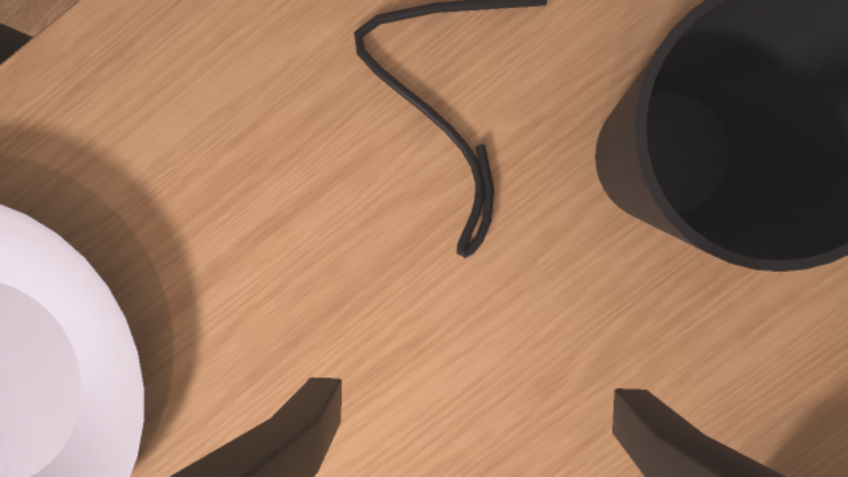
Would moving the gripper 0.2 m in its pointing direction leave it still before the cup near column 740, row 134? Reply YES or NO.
NO
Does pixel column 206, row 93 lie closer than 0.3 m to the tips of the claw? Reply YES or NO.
YES
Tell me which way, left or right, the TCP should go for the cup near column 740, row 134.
right
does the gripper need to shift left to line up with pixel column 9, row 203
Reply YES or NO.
YES
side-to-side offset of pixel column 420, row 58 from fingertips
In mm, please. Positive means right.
-17
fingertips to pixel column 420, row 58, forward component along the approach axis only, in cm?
9.0
